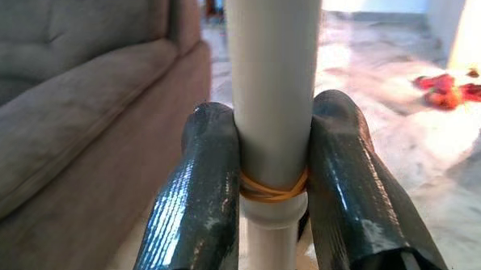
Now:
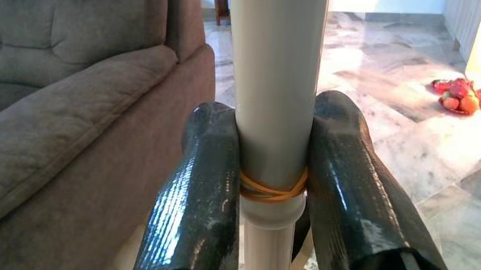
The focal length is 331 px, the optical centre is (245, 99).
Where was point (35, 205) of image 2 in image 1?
[49, 195]
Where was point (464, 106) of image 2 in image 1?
[448, 100]
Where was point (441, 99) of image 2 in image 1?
[427, 95]
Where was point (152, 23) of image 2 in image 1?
[153, 17]
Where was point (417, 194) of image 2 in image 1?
[407, 184]
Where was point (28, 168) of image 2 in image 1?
[42, 158]
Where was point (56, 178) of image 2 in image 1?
[68, 168]
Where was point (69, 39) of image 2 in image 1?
[68, 33]
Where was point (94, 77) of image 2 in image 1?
[98, 70]
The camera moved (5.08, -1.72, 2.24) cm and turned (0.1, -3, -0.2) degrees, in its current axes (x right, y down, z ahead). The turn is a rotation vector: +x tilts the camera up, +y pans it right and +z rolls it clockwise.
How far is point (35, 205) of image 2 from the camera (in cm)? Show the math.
Same point in image 1: (49, 195)
Lens distortion: small
Corrected for the turn = (49, 195) rotated by (-0.1, 3, 0.2) degrees = (71, 192)
Shift in x = 71 - 35 = 36 px
Pixels from centre = 71 - 245 = -174 px
Depth = (focal length × move right - pixels from centre × move ahead) / shift = (331 × 5.08 - (-174) × 2.24) / 36 = (1681.48 - (-389.76)) / 36 = 2071.24 / 36 = 57.5 cm
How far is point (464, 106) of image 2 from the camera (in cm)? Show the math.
Same point in image 1: (448, 100)
Lens distortion: small
Corrected for the turn = (448, 100) rotated by (-0.1, 3, 0.2) degrees = (473, 101)
Shift in x = 473 - 464 = 9 px, too small to triangulate
Depth ≈ 149.1 cm
